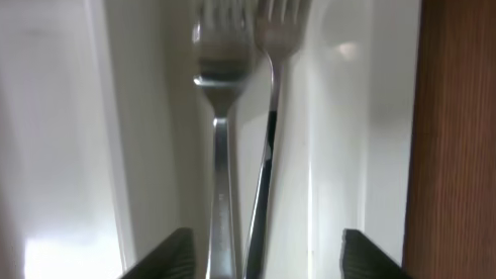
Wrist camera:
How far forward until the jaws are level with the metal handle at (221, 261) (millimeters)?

69

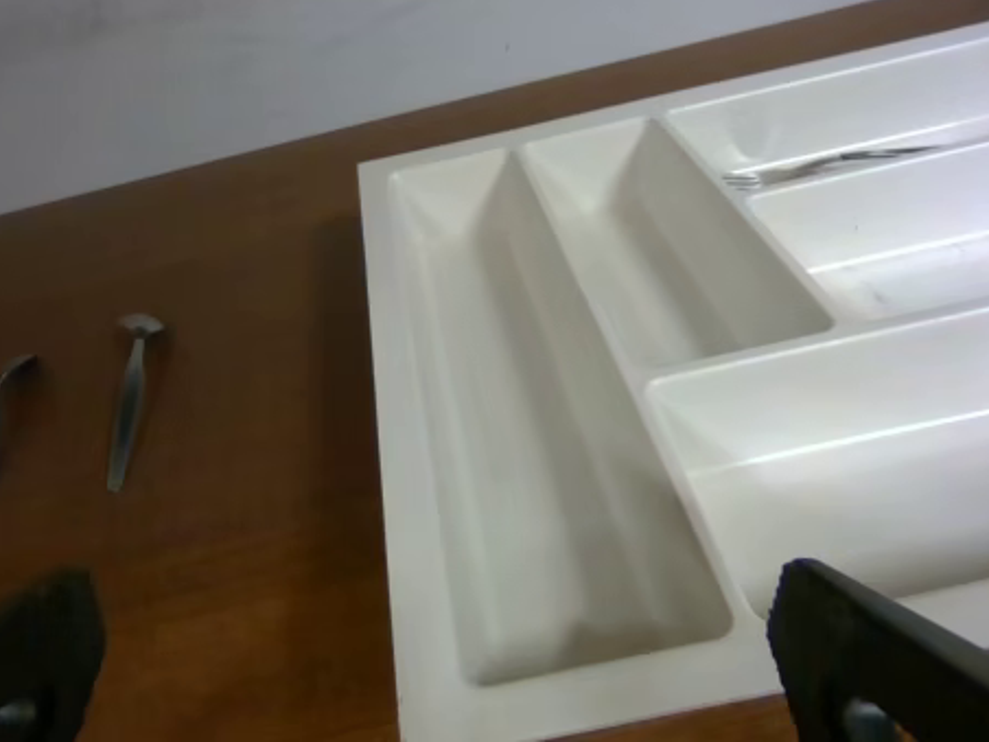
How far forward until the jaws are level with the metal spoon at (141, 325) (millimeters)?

318

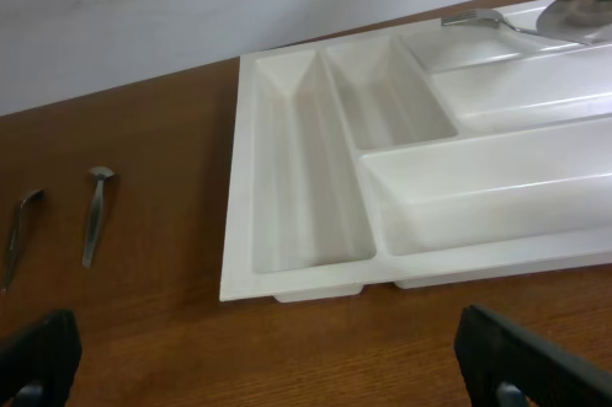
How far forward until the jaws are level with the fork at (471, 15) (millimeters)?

390

